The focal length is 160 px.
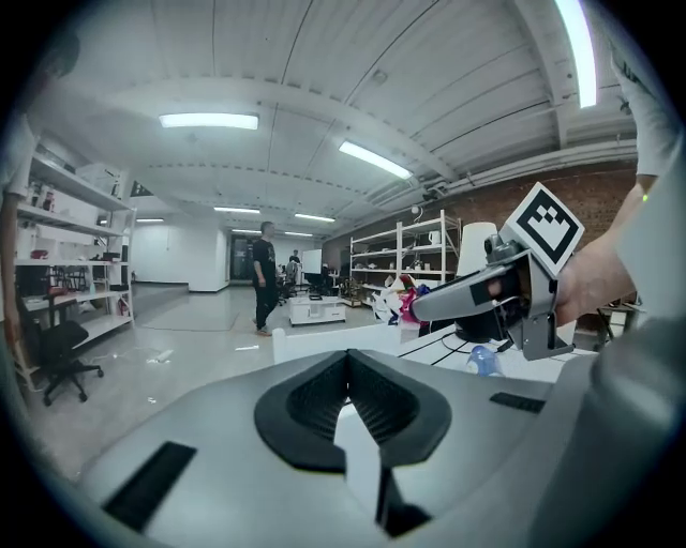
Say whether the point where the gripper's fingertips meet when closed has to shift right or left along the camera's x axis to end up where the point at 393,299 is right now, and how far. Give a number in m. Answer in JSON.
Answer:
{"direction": "right", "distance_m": 0.052}

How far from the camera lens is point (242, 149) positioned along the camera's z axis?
6.502 ft

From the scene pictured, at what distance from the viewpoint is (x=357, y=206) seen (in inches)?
173.39

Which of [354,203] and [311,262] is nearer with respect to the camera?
[354,203]

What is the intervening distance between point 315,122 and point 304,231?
400.3 centimetres

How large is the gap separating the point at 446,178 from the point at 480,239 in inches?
114.61

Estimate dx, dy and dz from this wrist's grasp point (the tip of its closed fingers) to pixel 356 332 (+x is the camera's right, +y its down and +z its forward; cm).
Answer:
(2.4, 10.7, 30.3)

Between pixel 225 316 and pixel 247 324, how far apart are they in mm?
746

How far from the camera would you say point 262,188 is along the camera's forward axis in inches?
133.63

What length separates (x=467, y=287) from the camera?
12.2cm

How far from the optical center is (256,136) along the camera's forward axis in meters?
1.767

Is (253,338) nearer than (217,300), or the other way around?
(253,338)

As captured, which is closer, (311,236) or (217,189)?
(217,189)

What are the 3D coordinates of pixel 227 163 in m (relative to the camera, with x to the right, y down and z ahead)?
(-2.141, -2.006, 2.252)

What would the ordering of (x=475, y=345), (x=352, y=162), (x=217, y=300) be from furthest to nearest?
(x=217, y=300)
(x=352, y=162)
(x=475, y=345)

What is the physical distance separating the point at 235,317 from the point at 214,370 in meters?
1.836

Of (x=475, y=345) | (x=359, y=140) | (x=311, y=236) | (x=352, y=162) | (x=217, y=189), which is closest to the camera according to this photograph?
(x=475, y=345)

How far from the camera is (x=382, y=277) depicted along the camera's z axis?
4429 millimetres

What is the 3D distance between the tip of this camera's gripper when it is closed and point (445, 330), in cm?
57.4

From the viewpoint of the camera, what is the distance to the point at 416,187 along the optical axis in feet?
9.070

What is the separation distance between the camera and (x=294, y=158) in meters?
2.418

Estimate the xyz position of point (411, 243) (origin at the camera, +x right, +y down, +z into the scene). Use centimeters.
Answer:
(154.5, -66.4, 356.3)

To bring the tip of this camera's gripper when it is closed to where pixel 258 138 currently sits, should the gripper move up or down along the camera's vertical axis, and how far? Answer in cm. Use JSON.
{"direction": "up", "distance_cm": 203.8}

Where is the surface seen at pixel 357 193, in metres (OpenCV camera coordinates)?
(0.323, -1.954, 3.754)

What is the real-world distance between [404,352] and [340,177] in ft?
11.282

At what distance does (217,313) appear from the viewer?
2.888 metres

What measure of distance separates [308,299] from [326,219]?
279.0cm
